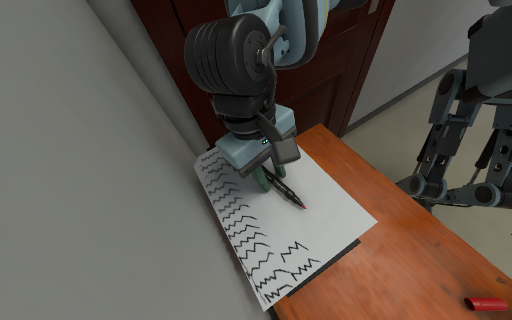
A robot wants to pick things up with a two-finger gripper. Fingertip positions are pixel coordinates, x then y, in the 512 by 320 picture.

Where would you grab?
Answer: [[475, 289], [493, 318]]

